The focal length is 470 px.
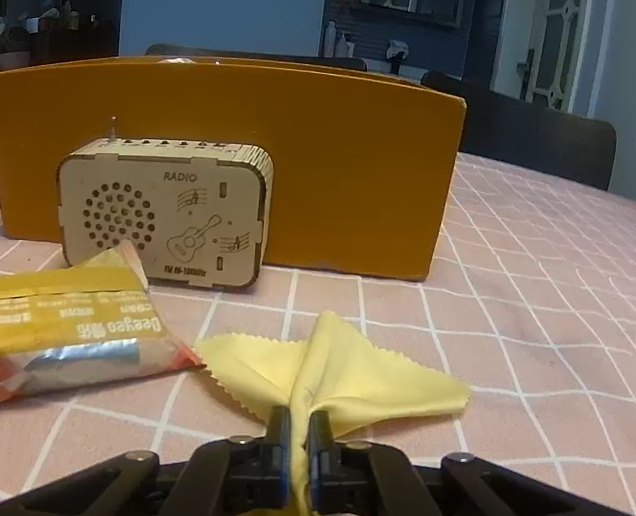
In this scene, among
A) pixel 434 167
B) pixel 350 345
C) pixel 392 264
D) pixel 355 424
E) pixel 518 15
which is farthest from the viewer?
pixel 518 15

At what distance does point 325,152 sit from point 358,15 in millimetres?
2395

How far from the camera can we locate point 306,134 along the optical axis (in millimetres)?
251

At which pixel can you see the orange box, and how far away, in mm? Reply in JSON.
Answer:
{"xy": [341, 152], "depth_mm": 255}

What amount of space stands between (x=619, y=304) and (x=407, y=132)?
0.222 m

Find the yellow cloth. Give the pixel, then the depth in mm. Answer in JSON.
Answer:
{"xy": [341, 368], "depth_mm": 159}

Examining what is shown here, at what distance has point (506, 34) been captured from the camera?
177.8cm

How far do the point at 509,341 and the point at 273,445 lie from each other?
0.182m

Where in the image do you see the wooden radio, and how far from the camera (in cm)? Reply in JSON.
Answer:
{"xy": [165, 215], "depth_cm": 23.0}

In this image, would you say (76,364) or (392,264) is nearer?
(76,364)

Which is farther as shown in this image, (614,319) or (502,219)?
(502,219)

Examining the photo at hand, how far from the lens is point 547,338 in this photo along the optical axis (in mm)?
252

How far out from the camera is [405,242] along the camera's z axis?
0.279 m

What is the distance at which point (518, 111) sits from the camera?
2.618 ft

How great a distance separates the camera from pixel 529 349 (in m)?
0.238

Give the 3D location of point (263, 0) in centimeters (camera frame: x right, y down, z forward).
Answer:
(-22.0, -110.0, 177.6)

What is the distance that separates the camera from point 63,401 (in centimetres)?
15.7

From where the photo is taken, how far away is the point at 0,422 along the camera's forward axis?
0.461ft

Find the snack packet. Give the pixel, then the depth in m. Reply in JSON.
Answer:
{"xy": [41, 333], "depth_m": 0.150}

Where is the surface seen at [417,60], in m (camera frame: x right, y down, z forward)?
(0.543, -1.086, 2.375)

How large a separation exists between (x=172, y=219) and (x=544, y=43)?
194.0 cm
